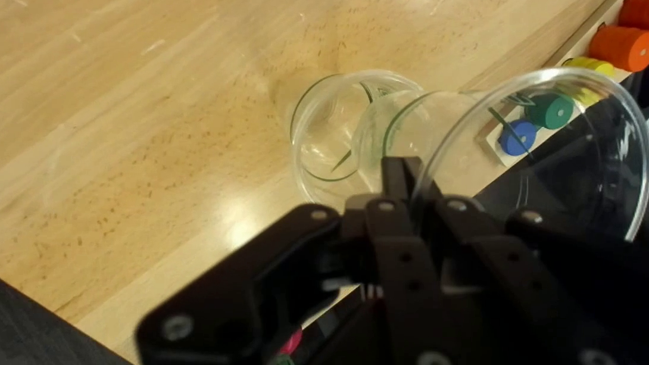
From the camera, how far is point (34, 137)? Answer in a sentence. From the viewpoint of this photo, point (34, 137) is 0.288 m away.
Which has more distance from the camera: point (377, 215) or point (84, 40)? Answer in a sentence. Given point (84, 40) and point (377, 215), the farther one from the lens is point (84, 40).
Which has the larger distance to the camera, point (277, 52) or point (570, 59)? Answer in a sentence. Ranking point (277, 52) and point (570, 59) by depth, the farther comes out as point (570, 59).
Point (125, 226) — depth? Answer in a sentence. As far as I can tell, point (125, 226) is 0.337 m from the camera.
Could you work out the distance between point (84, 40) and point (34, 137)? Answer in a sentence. distance from point (84, 40) to point (34, 137) is roughly 0.073 m
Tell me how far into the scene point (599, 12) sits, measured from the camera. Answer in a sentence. In camera coordinates, point (599, 12) has a depth of 0.413 m.
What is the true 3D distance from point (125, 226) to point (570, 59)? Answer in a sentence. In the real scene, point (125, 226) and point (570, 59) are separated by 0.430 m, point to point.
